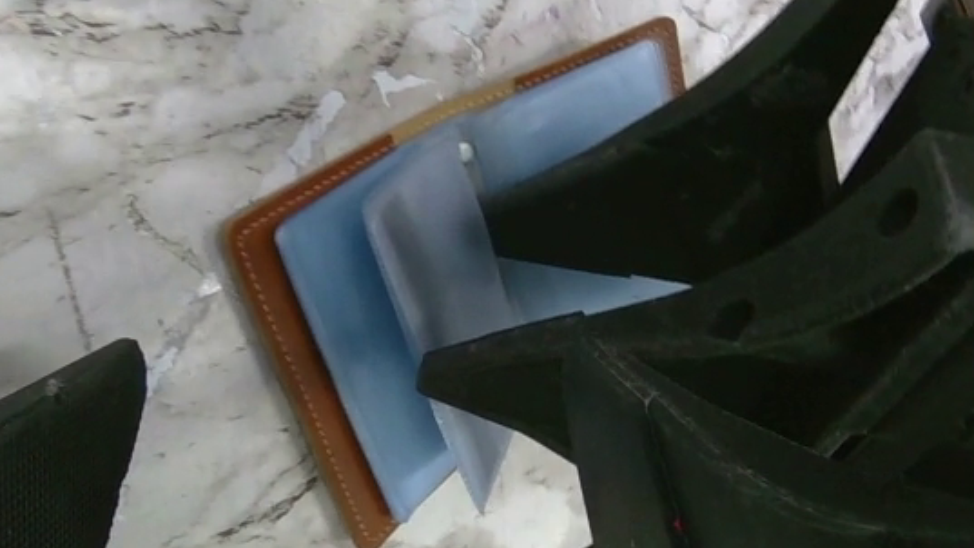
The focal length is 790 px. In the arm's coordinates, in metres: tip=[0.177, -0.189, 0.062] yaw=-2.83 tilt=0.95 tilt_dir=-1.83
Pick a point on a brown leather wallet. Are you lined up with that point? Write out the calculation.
Brown leather wallet: pixel (269, 296)
Going straight down, the gripper lands at: (224, 310)
Offset right in the picture ≈ 0.009 m
Offset up in the picture ≈ 0.003 m
Picture right, in the arm's axes = (cos(yaw), sin(yaw)) = (cos(-2.83), sin(-2.83)) = (-0.952, -0.307)
Picture up, in the arm's axes = (-sin(yaw), cos(yaw)) = (0.307, -0.952)
Move = offset right · picture right + offset up · picture up = 0.009 · (-0.952, -0.307) + 0.003 · (0.307, -0.952) = (-0.008, -0.006) m
Target = tip + move = (0.177, -0.189) + (-0.008, -0.006) = (0.169, -0.195) m
Distance to move = √((-0.008)² + (-0.006)²) = 0.010 m
Lined up (within 0.02 m)? 0.010 < 0.02, so yes
